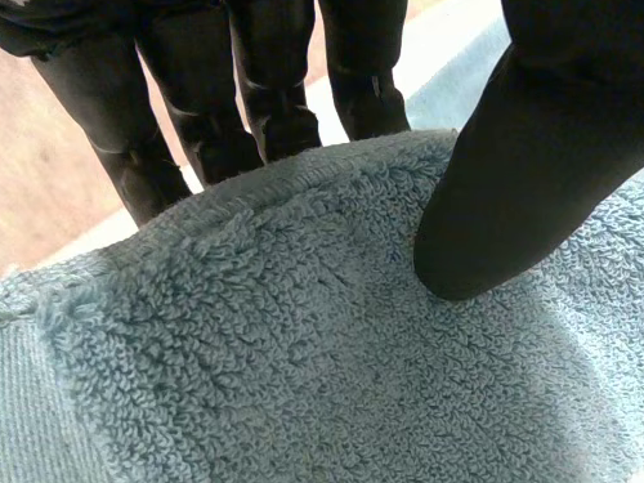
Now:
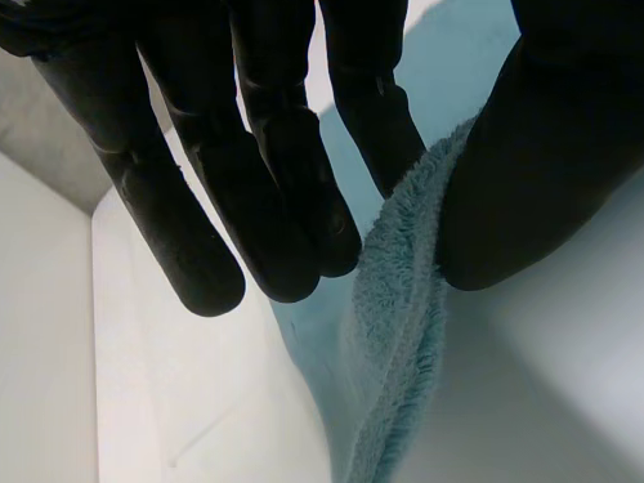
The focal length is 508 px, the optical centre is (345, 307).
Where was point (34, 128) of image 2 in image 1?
out of view
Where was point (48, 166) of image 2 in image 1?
out of view
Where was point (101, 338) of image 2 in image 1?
out of view
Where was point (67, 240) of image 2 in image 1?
out of view
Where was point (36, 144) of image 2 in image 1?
out of view
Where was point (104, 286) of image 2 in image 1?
out of view
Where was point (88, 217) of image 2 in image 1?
out of view
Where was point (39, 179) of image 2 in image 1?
out of view
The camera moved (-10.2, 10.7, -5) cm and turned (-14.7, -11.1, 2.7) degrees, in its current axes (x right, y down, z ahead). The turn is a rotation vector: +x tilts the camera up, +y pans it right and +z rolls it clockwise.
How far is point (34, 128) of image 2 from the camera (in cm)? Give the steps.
Same point in image 1: out of view, so can't triangulate
Estimated depth ≈ 65.3 cm
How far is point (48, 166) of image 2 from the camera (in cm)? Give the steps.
Same point in image 1: out of view, so can't triangulate
Estimated depth ≈ 68.3 cm
